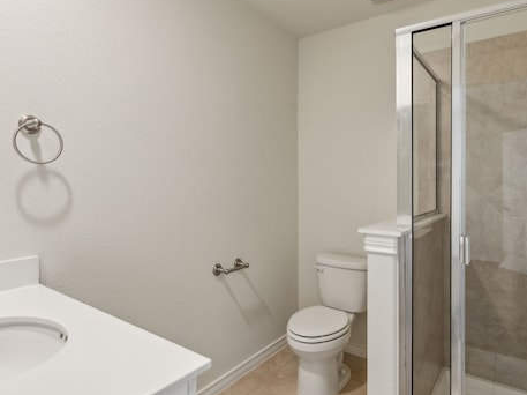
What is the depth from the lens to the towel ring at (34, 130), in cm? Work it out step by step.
Edge pixels: (11, 140), (63, 140)
Physical size across the view ~ 18.8 cm
Size in pixels = 63 - 11 = 52 px
Focal length ~ 350 px
Distance from the camera = focal length * physical size / size in pixels = 350 * 18.8 / 52 = 126.5 cm
